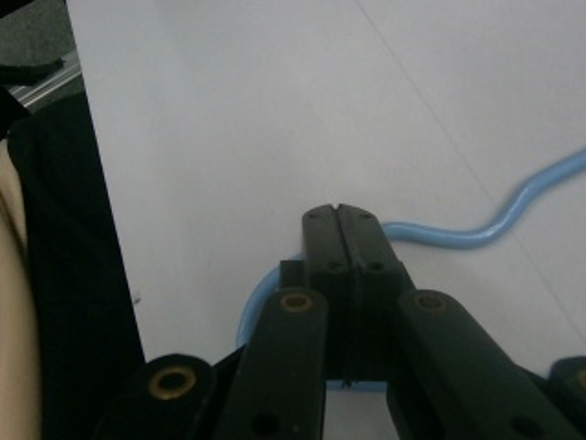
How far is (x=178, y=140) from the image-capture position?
0.141m

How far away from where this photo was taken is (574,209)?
0.325 ft

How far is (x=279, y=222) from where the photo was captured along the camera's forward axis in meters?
0.121

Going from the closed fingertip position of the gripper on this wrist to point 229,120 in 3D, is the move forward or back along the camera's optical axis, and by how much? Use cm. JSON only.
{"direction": "forward", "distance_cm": 2.5}

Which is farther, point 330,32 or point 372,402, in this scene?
point 330,32

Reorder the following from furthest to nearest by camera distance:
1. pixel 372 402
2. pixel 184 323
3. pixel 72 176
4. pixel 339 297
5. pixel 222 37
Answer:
pixel 72 176 → pixel 222 37 → pixel 184 323 → pixel 372 402 → pixel 339 297

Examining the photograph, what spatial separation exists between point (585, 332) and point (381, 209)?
57mm

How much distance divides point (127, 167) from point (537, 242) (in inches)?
5.18

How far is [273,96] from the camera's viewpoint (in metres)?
0.135

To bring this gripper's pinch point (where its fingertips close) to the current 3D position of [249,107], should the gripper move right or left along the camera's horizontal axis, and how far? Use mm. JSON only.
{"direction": "left", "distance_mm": 25}

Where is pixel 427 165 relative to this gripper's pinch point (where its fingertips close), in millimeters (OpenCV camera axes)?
(28, -22, 1)

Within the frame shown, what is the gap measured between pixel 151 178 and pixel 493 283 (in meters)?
0.112

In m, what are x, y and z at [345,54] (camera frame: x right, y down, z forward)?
(0.017, -0.055, 0.132)

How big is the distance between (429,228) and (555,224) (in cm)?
3.1

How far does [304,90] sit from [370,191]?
0.043 metres

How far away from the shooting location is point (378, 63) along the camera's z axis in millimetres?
127

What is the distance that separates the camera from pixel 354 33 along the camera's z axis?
13.3 centimetres

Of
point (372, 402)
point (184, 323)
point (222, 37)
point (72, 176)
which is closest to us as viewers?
point (372, 402)

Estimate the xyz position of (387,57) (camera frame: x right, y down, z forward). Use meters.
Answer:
(0.030, -0.052, 0.127)

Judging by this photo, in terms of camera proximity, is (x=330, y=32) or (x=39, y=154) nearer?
(x=330, y=32)

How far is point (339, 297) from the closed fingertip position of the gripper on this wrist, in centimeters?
4.4

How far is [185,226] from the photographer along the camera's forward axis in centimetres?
13.0

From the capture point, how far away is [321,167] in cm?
12.2

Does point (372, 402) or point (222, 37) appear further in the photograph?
point (222, 37)

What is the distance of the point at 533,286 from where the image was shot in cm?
9.7

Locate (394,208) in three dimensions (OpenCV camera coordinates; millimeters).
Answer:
(29, -3, 113)

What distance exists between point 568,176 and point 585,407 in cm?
7.6
